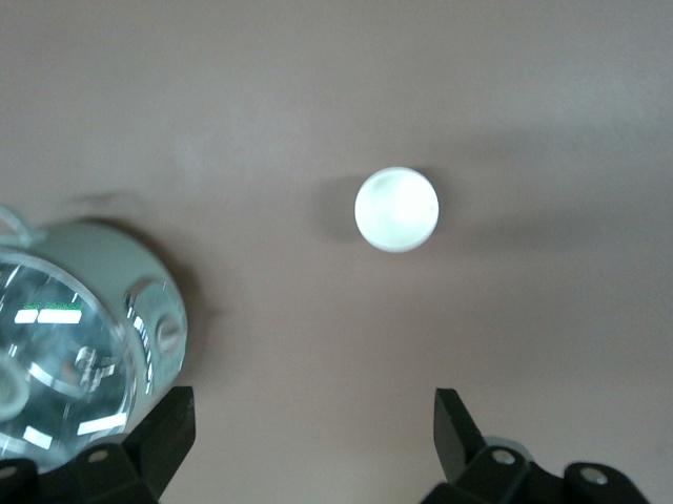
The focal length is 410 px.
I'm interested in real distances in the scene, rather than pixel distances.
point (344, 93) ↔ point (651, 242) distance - 0.379 m
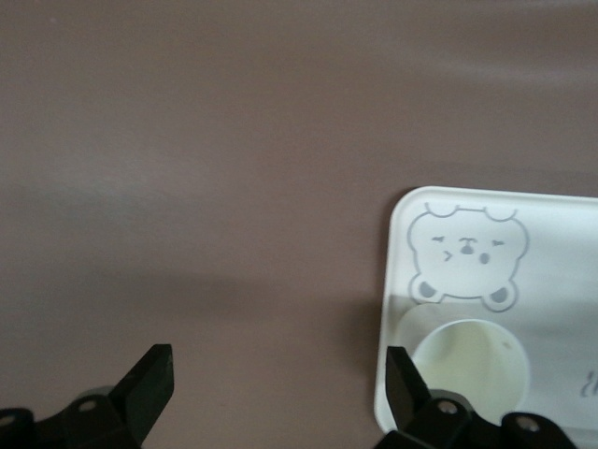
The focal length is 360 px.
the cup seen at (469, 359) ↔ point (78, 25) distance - 0.446 m
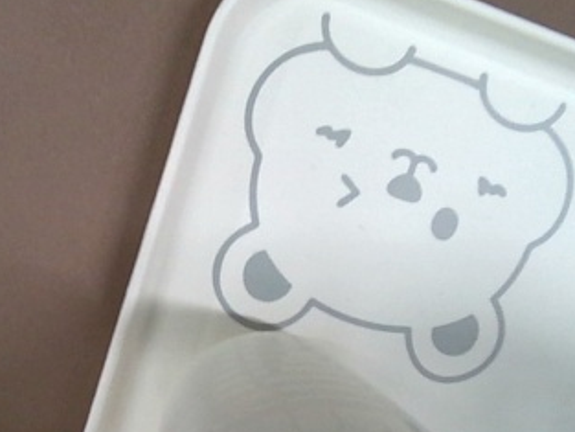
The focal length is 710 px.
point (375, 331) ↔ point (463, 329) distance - 0.028 m
